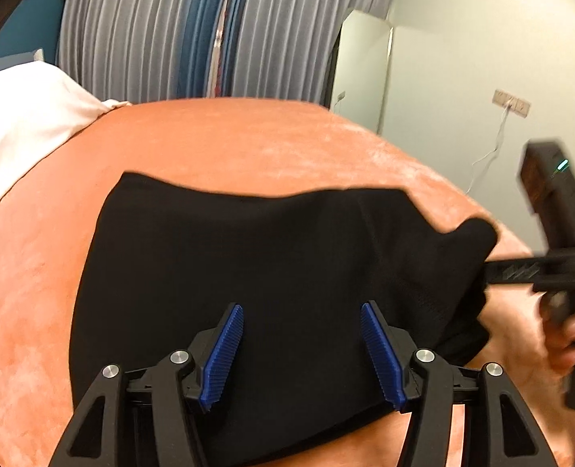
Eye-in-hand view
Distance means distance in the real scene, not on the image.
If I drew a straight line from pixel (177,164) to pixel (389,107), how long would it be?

The distance separating pixel (177,164) and pixel (389,107) is roughly 76.0 inches.

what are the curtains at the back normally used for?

they're used to cover a window, block light and give privacy.

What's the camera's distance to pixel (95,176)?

In camera coordinates, pixel (95,176) has a depth of 13.7 inches.

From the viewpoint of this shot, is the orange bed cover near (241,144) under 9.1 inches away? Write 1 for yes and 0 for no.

0

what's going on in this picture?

a black piece of fabric lies on an orange bedspread with gripper jaws in front of it, another gripper holding its right side, and curtains in the background.

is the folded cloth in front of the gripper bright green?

no, the cloth in front of the gripper is black.

